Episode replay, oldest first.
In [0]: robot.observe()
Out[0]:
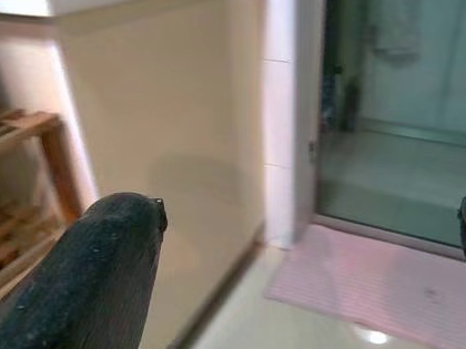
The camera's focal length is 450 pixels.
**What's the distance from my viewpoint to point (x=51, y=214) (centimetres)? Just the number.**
74.4

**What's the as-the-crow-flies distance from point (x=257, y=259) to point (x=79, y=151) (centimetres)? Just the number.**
78.5

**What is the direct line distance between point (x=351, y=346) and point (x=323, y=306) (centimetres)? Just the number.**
14.1

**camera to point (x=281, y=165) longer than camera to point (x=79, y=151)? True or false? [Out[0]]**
true

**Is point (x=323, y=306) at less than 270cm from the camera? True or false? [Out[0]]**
true

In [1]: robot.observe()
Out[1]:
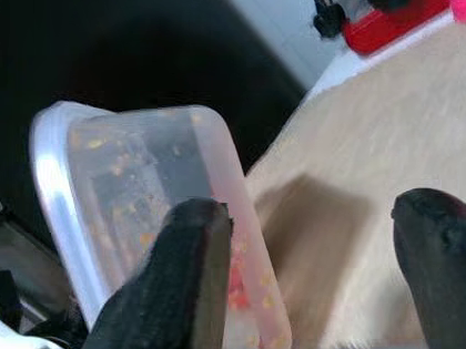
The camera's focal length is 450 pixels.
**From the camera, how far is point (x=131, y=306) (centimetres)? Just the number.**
6.4

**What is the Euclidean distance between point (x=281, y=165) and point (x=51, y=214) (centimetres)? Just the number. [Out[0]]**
62.7

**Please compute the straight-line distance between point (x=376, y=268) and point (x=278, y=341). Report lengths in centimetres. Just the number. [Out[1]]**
5.5

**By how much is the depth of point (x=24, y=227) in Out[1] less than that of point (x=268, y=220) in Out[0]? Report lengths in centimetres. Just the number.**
82.0

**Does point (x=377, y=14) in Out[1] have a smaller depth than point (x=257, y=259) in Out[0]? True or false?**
true

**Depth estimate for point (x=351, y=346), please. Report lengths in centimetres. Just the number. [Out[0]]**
106.1

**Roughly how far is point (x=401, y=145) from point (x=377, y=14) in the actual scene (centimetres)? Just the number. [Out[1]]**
26.4

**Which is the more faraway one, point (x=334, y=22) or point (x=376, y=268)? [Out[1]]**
point (x=334, y=22)

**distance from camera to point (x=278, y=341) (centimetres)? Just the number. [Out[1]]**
20.0

